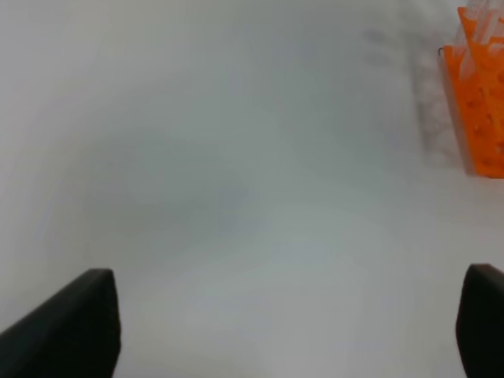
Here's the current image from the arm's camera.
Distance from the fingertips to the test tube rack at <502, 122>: 0.394 metres.
